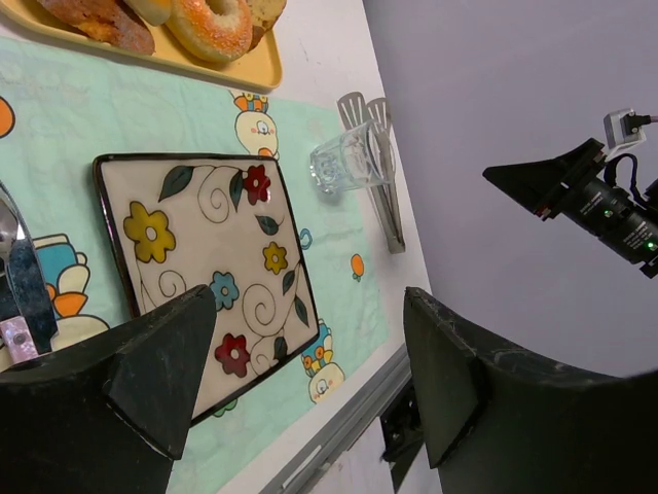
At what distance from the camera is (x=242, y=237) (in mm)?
396

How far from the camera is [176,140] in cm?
35.8

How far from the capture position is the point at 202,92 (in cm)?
39.3

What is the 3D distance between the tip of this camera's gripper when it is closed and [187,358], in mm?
48

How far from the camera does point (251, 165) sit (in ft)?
1.357

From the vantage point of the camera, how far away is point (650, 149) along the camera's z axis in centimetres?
66.1

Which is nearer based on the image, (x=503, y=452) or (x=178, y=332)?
(x=503, y=452)

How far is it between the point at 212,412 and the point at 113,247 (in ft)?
0.491

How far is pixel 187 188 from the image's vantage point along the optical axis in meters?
0.347

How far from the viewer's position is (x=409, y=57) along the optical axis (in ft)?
2.708

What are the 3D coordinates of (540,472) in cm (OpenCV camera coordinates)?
(3.4, 3.4, 6.2)

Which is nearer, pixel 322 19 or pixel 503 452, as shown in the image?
pixel 503 452

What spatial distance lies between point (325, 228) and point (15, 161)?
34.9cm

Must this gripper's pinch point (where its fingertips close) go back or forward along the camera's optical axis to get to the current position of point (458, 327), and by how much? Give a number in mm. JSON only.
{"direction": "back", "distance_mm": 49}

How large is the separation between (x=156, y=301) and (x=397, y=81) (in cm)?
72.8

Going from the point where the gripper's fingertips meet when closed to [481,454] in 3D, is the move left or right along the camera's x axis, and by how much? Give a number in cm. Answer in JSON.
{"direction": "right", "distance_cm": 3.6}

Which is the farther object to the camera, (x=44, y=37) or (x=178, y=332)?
(x=44, y=37)

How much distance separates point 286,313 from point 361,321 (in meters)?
0.178

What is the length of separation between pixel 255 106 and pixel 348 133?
0.400 feet

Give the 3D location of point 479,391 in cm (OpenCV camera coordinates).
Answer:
(3.1, 2.7, 7.8)

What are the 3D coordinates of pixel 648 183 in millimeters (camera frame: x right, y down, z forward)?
(548, -113, 669)

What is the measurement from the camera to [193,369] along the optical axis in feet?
0.413

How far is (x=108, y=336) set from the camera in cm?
9.4

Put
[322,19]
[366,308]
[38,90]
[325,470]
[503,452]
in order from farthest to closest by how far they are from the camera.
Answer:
[322,19] → [366,308] → [325,470] → [38,90] → [503,452]

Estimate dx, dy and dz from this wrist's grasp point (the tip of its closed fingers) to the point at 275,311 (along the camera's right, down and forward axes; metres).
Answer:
(-0.042, 0.046, 0.268)

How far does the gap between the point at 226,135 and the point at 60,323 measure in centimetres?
23.8

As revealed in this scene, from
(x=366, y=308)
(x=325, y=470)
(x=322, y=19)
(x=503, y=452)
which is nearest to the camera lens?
(x=503, y=452)
